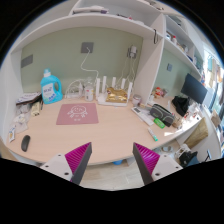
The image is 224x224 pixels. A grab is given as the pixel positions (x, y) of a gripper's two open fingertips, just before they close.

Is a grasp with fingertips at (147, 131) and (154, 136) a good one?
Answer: No

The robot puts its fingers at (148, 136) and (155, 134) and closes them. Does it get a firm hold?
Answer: Yes

